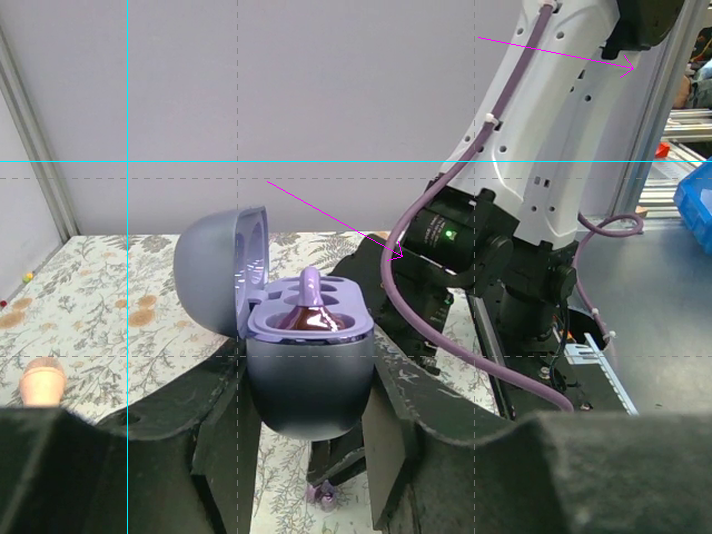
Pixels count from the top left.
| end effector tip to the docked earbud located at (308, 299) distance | 3.3 cm |
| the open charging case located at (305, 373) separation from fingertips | 4.3 cm |
